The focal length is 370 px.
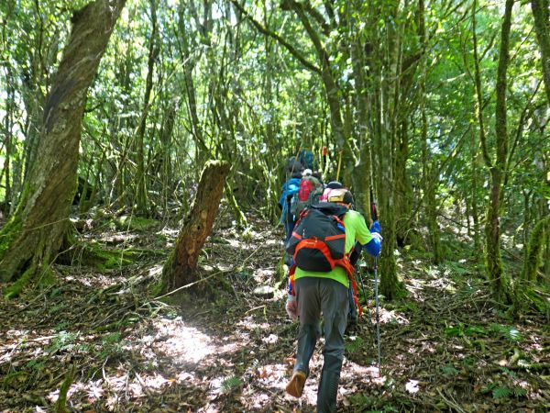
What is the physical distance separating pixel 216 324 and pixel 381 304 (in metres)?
2.44

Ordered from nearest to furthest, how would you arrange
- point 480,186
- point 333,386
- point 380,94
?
1. point 333,386
2. point 380,94
3. point 480,186

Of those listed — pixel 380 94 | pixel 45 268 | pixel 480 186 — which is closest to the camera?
pixel 380 94

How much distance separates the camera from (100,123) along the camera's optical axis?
12938 millimetres

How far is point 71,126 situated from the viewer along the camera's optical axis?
6840 millimetres

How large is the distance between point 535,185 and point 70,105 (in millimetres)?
7455

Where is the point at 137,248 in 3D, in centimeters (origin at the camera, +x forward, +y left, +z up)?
(833, 306, -93)

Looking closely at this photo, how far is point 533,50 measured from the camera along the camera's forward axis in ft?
21.5

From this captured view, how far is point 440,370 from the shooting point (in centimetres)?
393

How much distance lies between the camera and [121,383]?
396 cm

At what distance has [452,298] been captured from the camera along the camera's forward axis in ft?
18.7

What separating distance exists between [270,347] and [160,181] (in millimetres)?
7930

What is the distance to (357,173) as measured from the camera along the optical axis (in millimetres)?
5957

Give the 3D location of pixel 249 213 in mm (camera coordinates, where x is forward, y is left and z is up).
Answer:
(13359, 904, -246)

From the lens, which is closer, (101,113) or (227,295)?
(227,295)

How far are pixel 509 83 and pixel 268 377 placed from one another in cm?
700

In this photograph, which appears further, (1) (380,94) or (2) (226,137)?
(2) (226,137)

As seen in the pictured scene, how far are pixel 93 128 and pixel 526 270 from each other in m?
14.1

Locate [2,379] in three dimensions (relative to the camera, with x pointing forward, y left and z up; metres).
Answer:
(4.00, 2.93, -1.85)

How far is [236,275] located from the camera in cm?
683

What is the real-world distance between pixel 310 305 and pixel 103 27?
6.74m

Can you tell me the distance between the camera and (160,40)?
1137 cm

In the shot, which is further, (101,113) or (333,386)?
(101,113)
